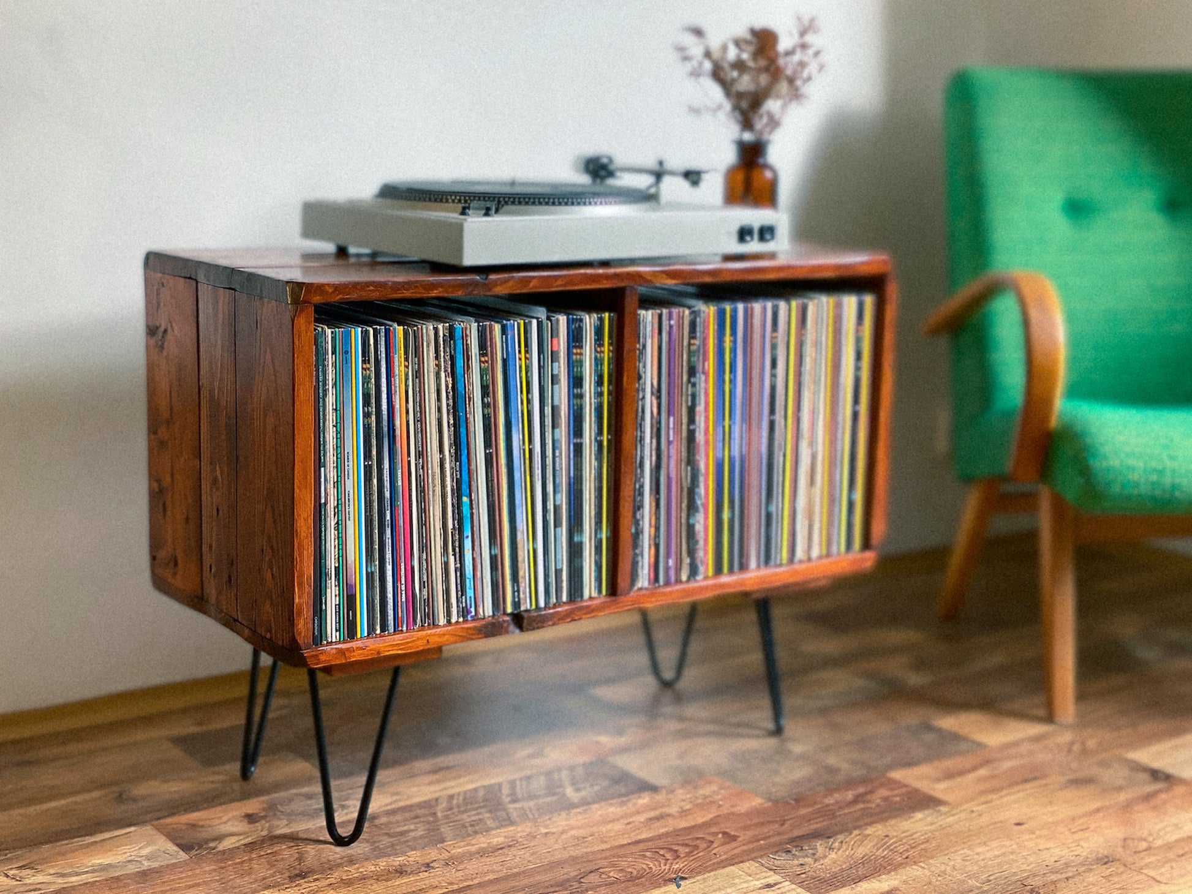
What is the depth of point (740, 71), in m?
1.927
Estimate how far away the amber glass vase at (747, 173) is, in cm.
196.7
